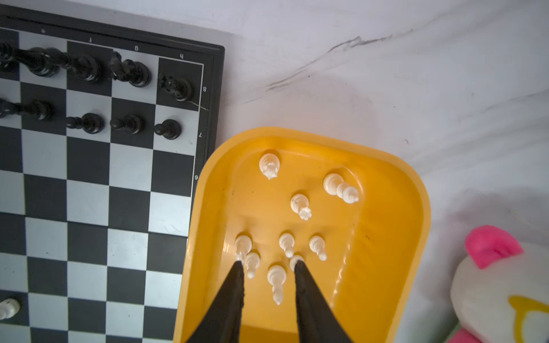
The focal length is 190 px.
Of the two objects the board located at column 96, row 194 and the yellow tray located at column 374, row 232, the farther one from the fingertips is the board.
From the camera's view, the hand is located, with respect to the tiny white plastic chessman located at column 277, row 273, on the left.
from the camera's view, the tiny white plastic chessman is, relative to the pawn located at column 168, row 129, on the right.
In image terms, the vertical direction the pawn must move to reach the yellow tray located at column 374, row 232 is down.
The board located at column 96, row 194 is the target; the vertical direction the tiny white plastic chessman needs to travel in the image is up.
